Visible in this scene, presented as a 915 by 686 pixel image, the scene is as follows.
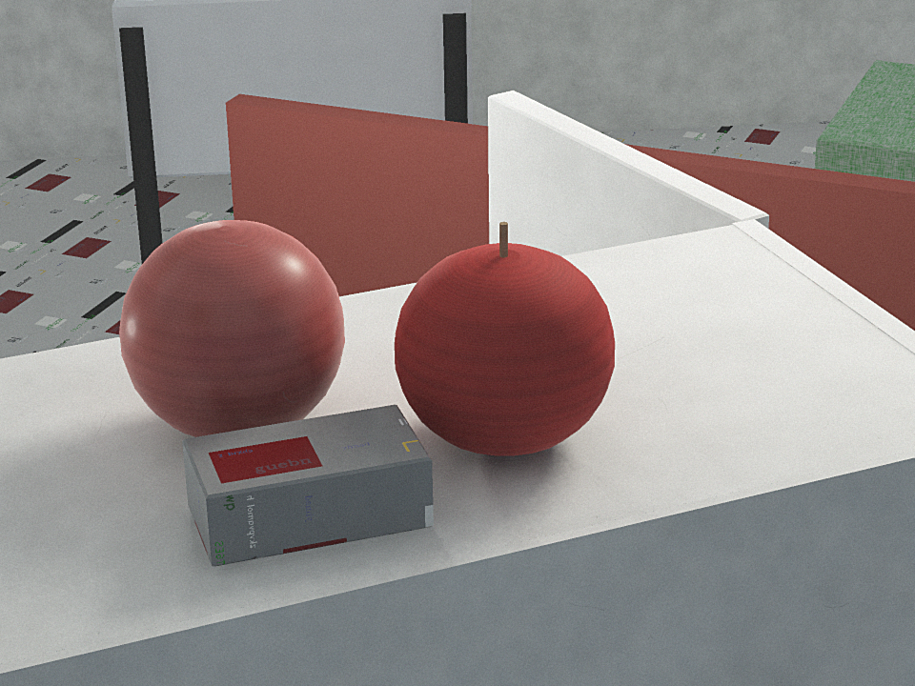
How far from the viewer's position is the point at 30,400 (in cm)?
61.7

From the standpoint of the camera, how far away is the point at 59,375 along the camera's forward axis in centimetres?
63.2

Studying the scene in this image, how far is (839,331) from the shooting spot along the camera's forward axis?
2.140 feet

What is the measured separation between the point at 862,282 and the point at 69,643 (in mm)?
823

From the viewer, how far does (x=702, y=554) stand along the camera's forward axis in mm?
559

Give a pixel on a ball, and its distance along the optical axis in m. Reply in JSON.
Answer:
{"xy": [232, 329], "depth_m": 0.549}

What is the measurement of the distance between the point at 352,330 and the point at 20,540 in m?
0.156

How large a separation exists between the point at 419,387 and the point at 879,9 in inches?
152.16

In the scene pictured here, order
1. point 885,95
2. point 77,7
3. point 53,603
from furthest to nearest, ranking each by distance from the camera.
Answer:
point 77,7 > point 885,95 > point 53,603

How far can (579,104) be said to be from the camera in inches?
168.12

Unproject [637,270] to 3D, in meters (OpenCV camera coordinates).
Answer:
(0.064, -0.026, 0.699)

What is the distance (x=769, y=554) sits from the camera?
56.9 centimetres

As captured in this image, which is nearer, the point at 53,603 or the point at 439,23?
the point at 53,603

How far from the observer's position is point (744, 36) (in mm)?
4237

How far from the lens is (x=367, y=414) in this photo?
21.94 inches

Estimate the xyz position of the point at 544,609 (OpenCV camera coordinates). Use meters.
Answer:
(0.024, 0.074, 0.545)

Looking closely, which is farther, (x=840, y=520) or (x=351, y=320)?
(x=351, y=320)

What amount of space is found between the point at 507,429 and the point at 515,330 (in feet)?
0.097
